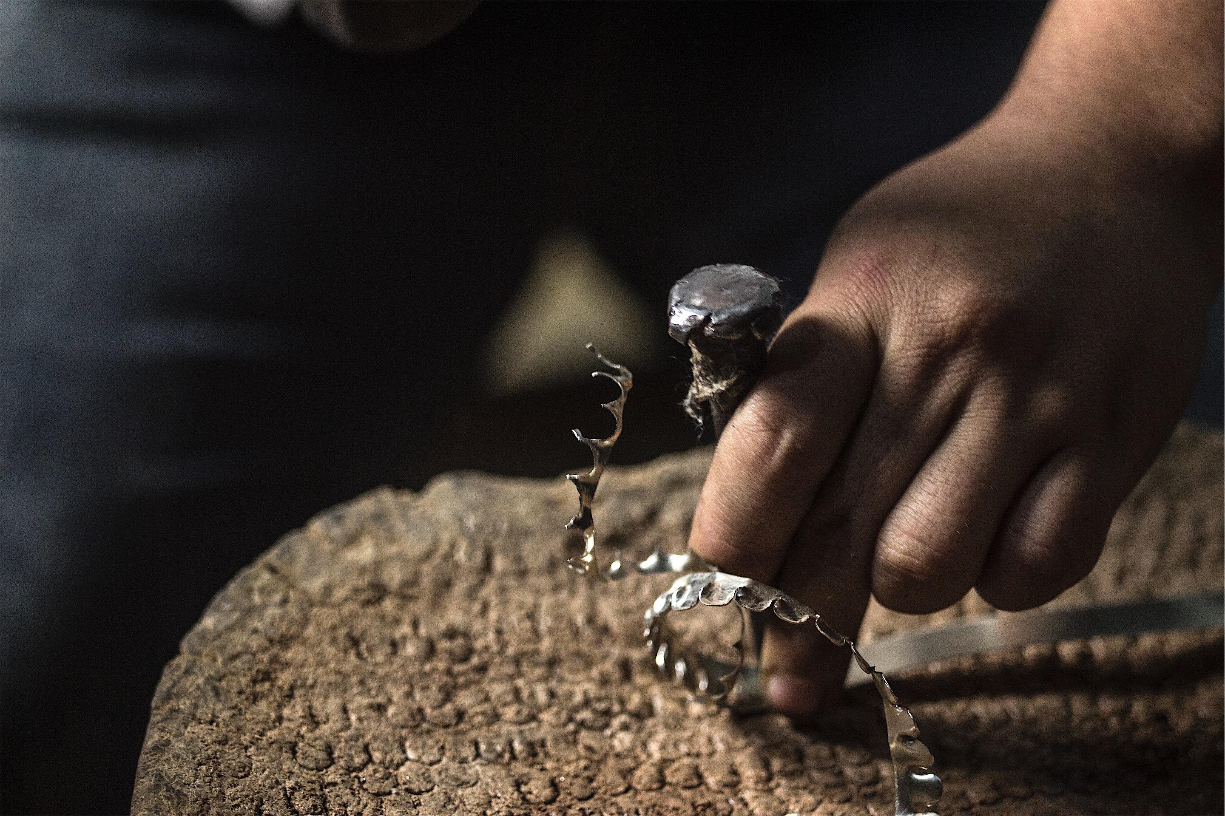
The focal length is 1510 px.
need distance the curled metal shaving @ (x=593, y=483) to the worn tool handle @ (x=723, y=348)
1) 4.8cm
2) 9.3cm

1

